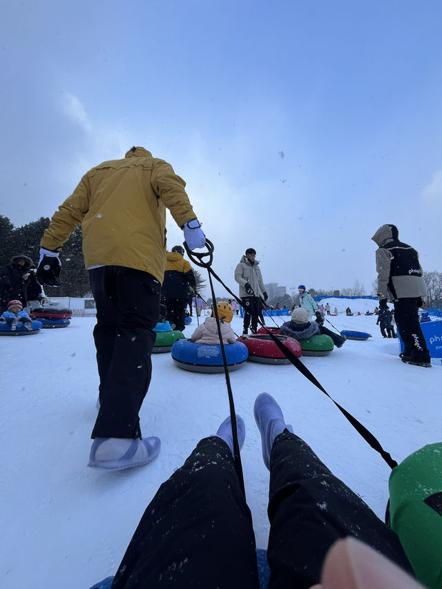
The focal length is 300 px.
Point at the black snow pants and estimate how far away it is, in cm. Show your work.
Position in the image: (224, 523)
Endpoints: (130, 542), (369, 509)
Size in pixels = √((369 − 130)² + (542 − 509)²) = 241 px
Real size ≈ 52.6 cm
Distance = focal length × real size / size in pixels = 300 × 52.6 / 241 = 65.5 cm
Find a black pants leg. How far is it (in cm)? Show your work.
Position in the image: (123, 346)
Endpoints: (119, 437), (126, 268)
Size in pixels = √((126 − 119)² + (437 − 268)²) = 169 px
Real size ≈ 77.6 cm
Distance = focal length × real size / size in pixels = 300 × 77.6 / 169 = 137.8 cm
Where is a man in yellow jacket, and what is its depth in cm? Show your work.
Position in the image: (122, 285)
Endpoints: (119, 467), (133, 147)
Size in pixels = √((133 − 119)² + (467 − 147)²) = 320 px
Real size ≈ 150.4 cm
Distance = focal length × real size / size in pixels = 300 × 150.4 / 320 = 141.0 cm
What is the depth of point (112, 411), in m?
1.22
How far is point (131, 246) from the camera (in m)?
1.35
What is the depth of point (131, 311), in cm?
136.3
